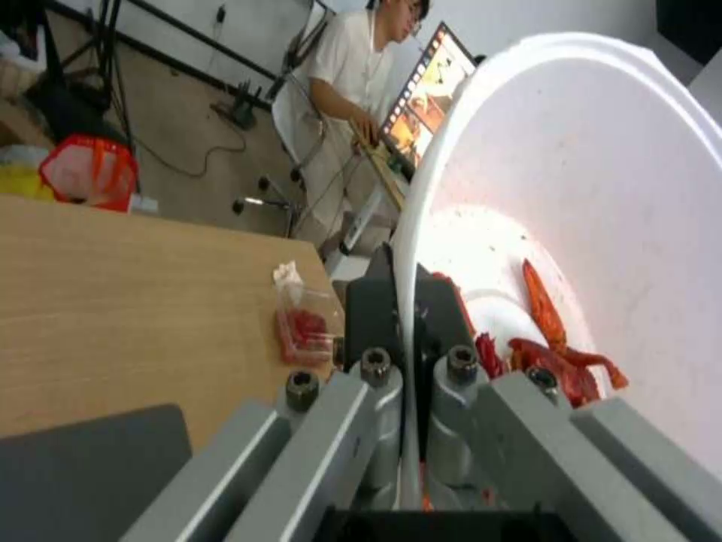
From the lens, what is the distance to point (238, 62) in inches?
111.73

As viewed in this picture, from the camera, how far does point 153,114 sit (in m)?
2.213

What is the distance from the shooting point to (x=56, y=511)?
0.340 metres

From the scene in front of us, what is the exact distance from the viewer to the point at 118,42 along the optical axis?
2401 millimetres

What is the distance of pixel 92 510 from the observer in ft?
1.167

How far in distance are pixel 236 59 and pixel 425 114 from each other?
197.5 centimetres

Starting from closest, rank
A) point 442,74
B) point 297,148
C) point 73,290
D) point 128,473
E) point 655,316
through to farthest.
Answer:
1. point 655,316
2. point 128,473
3. point 73,290
4. point 442,74
5. point 297,148

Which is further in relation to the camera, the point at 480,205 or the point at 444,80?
the point at 444,80

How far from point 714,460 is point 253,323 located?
0.573 m

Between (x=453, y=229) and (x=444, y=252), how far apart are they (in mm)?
14

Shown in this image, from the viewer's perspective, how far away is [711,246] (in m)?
0.196

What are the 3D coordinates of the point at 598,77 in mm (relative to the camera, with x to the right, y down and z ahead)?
(120, -73, 182)

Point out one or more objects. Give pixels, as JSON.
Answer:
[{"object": "clear box", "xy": [304, 327]}]

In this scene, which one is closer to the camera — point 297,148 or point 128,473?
point 128,473

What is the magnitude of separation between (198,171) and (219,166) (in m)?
0.194

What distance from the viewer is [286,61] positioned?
1997 mm

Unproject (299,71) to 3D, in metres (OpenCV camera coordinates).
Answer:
(-0.316, -0.787, 1.911)

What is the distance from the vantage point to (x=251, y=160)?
2657 millimetres
